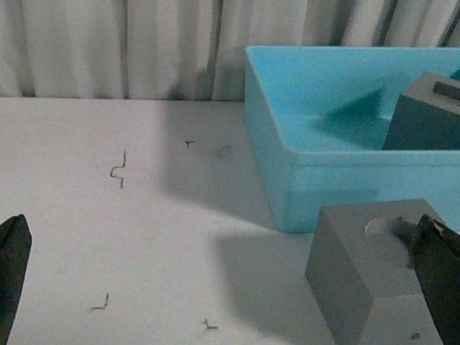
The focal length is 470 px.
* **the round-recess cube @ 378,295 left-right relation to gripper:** right
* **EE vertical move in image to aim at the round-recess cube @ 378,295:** down
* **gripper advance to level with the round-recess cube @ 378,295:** 13 cm
